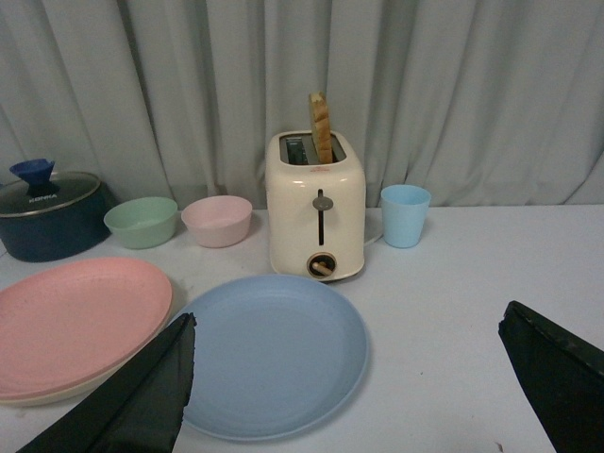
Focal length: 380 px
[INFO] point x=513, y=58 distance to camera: 56.6 centimeters
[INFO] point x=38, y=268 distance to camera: 58.3 centimeters
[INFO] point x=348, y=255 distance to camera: 50.4 centimeters
